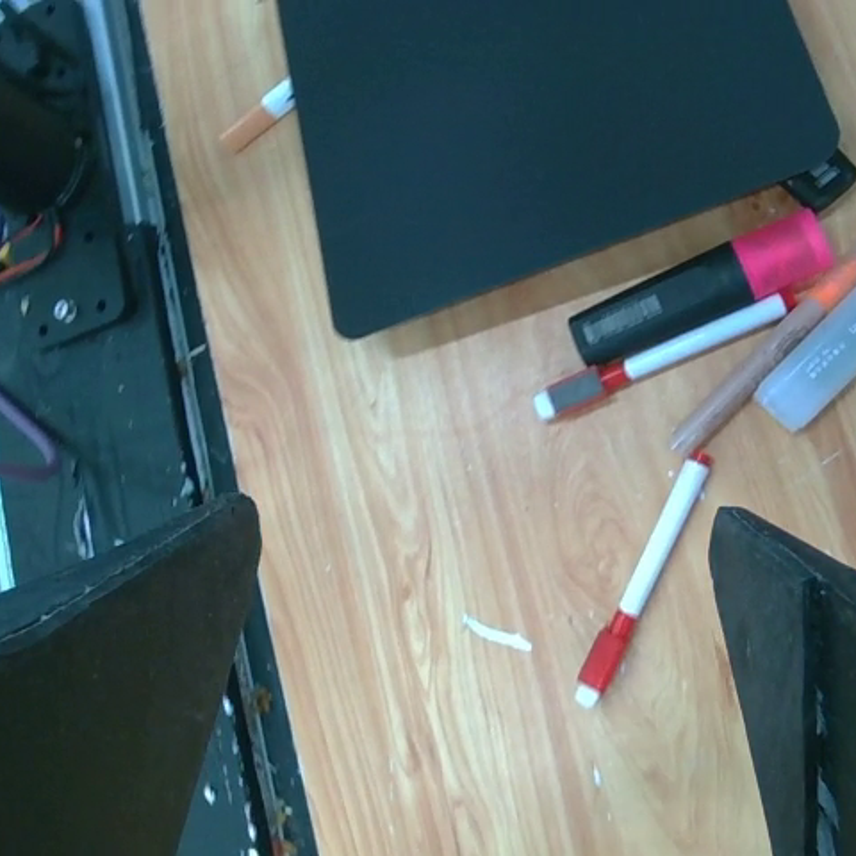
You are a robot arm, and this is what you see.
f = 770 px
The separation between the fingertips and the red-tipped pen near <642, 580> measures eighteen centimetres.
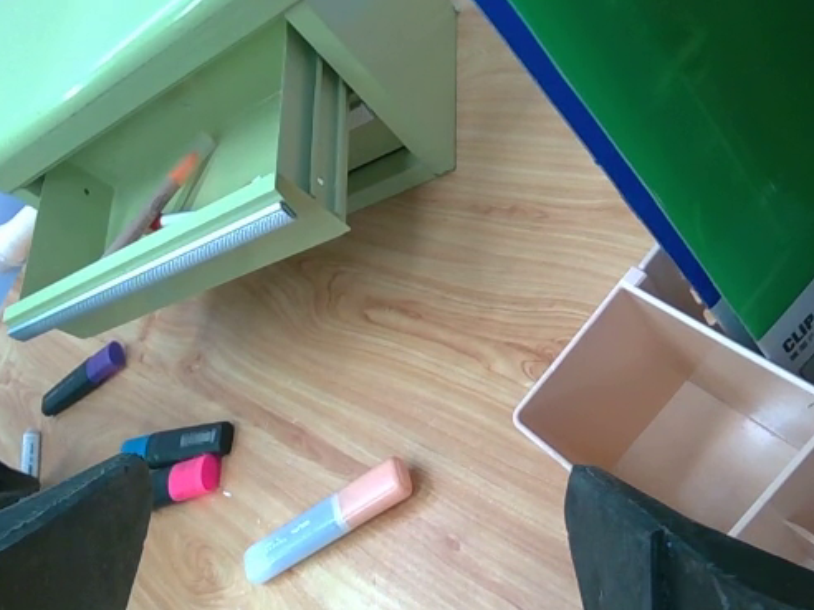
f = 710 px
The separation between the fingertips and the file organiser near <715, 427> measures twenty-one centimetres.
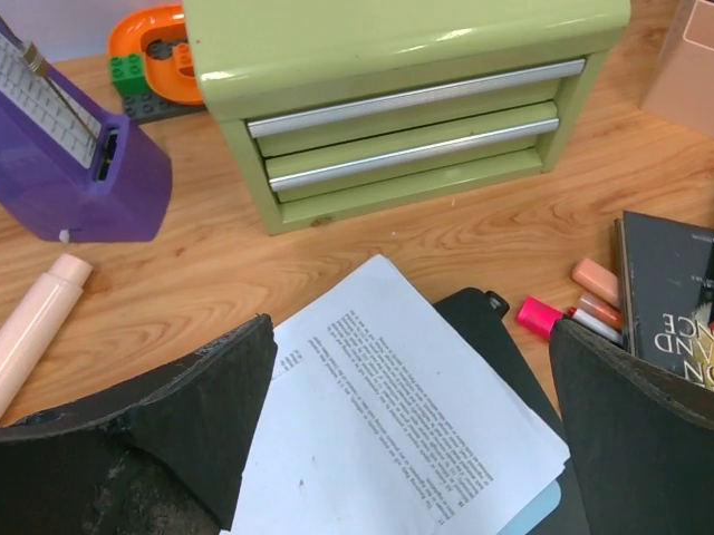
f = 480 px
The separation between the fingertips and the papers near <392, 414> measures twenty-two centimetres.
